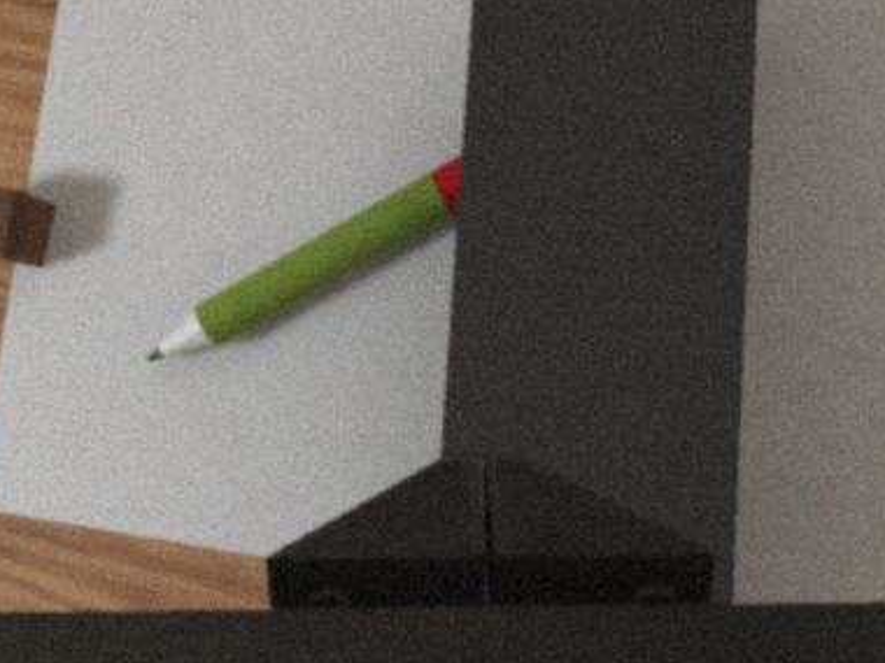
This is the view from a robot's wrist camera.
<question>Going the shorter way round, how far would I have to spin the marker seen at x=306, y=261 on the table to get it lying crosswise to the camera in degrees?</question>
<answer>27°</answer>
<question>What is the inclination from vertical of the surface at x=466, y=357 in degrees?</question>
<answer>90°</answer>
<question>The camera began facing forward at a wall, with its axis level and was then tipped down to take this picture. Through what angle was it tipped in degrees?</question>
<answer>76°</answer>
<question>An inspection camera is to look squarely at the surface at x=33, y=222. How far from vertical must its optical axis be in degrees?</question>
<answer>90°</answer>
